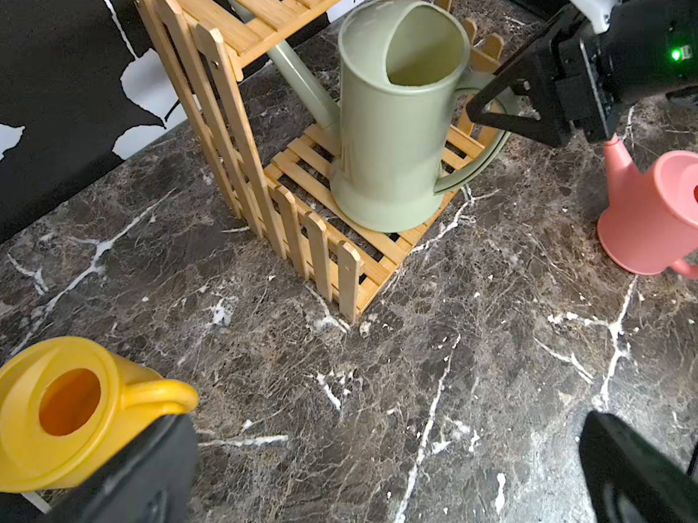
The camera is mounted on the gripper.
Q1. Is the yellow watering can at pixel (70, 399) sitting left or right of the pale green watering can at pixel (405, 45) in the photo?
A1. left

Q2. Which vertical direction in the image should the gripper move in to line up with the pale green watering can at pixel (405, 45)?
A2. up

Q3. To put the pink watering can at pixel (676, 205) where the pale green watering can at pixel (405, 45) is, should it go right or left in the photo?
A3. left

